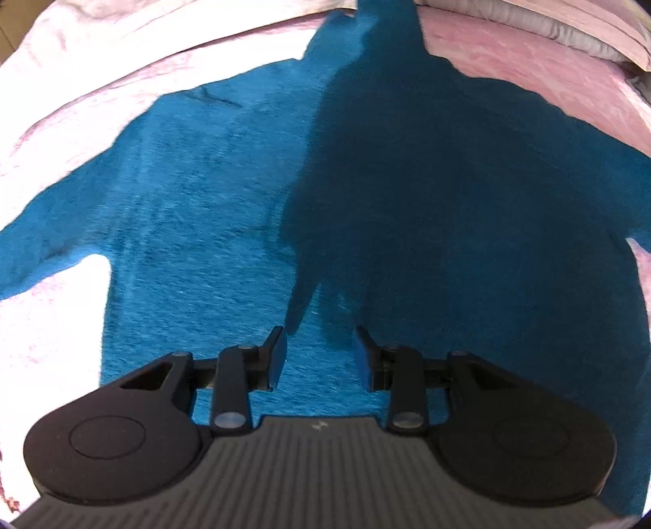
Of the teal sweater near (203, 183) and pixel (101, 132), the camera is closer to the teal sweater near (203, 183).
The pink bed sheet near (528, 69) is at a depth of two hundred eighty millimetres.
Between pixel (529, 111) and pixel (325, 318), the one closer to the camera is pixel (325, 318).
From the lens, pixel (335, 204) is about two hundred four millimetres away.
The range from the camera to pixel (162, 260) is one hundred ninety-eight millimetres.
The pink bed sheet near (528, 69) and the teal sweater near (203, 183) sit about four hundred twenty-nine millimetres from each other.
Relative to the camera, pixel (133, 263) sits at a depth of two hundred millimetres.
